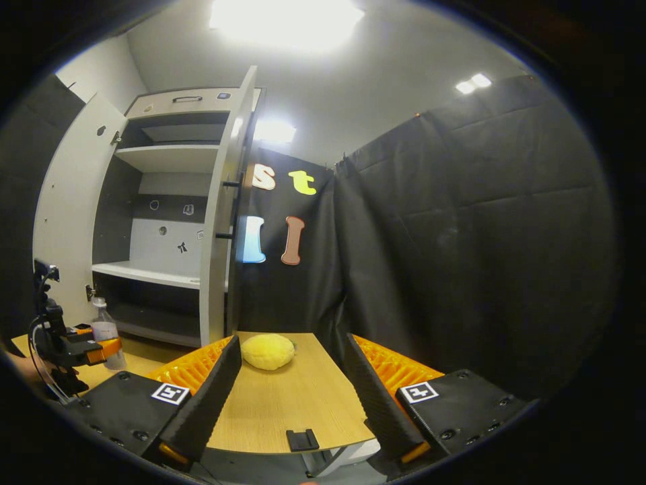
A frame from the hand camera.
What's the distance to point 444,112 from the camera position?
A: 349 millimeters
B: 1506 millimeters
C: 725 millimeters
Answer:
C
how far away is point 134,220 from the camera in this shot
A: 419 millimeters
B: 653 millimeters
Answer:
B
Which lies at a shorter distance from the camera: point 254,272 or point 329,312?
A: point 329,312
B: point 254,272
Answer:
B
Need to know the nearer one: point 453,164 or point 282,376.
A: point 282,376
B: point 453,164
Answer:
A
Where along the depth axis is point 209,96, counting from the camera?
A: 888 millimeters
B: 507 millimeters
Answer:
B
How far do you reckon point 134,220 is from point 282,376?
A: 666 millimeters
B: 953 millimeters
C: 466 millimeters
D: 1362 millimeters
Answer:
B
